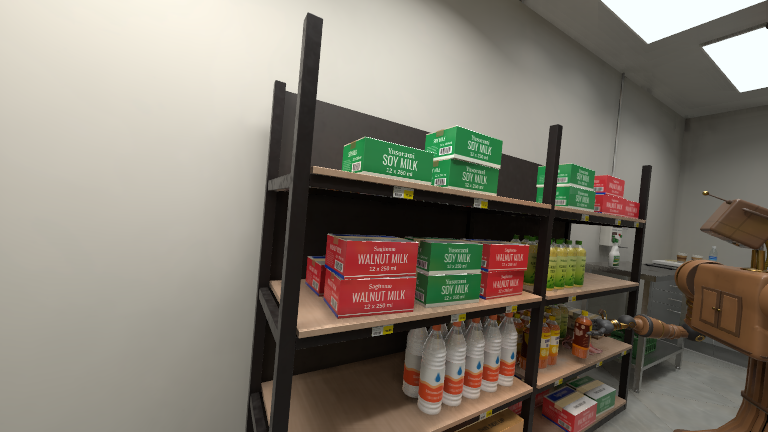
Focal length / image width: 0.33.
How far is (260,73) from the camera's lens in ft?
3.751

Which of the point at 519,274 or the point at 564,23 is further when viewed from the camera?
the point at 564,23

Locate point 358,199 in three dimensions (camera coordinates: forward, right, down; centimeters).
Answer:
(130.3, -12.0, -7.8)

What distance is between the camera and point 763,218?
1.109 metres

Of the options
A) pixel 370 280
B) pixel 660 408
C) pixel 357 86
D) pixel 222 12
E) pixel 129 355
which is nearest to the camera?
pixel 370 280

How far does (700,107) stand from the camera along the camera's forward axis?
315.8 centimetres

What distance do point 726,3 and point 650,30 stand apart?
1.139 feet

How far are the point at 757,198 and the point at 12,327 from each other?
220.70 inches

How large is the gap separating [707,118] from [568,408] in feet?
13.315

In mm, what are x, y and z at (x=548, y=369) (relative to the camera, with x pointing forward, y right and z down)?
(1440, 857, 799)

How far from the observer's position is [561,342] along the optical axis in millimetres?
1793

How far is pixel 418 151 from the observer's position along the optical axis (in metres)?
0.903

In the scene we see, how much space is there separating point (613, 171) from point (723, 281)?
174.7 cm

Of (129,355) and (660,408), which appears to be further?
(660,408)

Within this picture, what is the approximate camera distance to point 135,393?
100.8cm

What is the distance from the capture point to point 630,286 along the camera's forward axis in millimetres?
1772

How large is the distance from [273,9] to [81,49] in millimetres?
662

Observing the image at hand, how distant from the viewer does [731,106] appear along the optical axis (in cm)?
307.0

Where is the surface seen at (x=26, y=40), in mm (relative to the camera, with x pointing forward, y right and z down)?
(834, -1077, -529)

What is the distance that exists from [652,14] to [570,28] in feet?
1.514

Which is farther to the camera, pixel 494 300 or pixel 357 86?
pixel 357 86

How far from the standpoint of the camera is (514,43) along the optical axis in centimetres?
187.8

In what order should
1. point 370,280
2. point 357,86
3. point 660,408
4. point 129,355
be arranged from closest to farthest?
point 370,280, point 129,355, point 357,86, point 660,408
